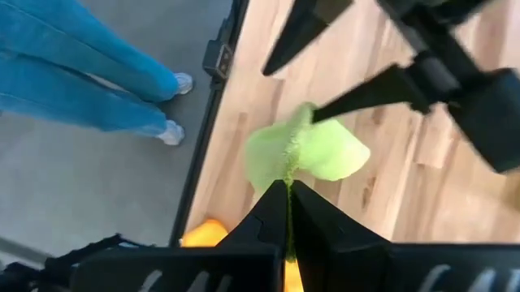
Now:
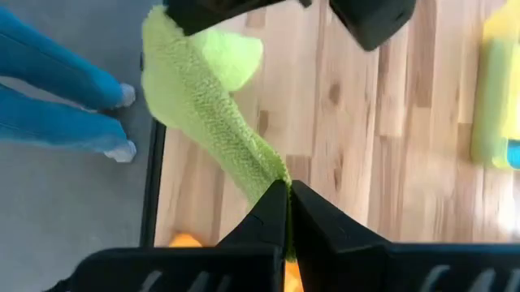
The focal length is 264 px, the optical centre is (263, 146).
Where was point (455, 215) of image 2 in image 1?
hidden
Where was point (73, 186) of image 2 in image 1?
[126, 158]
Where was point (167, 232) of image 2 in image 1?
[200, 216]
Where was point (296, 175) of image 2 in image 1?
[326, 186]
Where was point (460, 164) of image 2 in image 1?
[503, 208]
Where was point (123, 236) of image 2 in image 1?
[159, 212]
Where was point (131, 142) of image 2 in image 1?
[180, 127]
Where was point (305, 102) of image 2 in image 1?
[346, 118]
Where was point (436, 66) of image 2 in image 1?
hidden
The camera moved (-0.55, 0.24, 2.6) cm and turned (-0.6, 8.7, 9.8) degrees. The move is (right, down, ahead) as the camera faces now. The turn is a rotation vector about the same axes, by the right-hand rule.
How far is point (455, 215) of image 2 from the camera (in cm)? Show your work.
Match in image 1: hidden, so can't triangulate
Depth by eye ~ 39.8 cm
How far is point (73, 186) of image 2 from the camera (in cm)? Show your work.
Match in image 1: (126, 158)
Lens distortion: small
Without the rotation = (126, 158) rotated by (0.6, -8.7, -9.8) degrees = (75, 185)
Parallax in x = 75 - 73 = 2 px, too small to triangulate
Depth by eye ~ 120.6 cm
